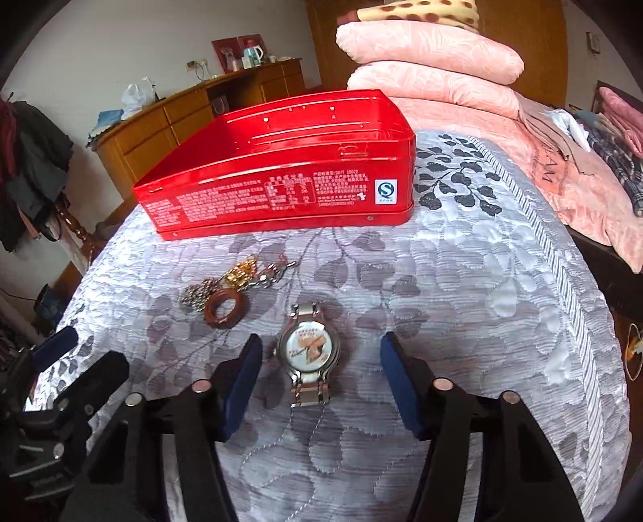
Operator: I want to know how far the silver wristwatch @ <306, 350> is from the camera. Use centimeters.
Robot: 11.3 centimeters
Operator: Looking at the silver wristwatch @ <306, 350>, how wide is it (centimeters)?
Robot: 2.9 centimeters
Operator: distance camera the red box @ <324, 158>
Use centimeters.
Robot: 14.4 centimeters
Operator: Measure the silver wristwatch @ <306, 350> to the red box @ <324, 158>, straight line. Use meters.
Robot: 0.114 meters
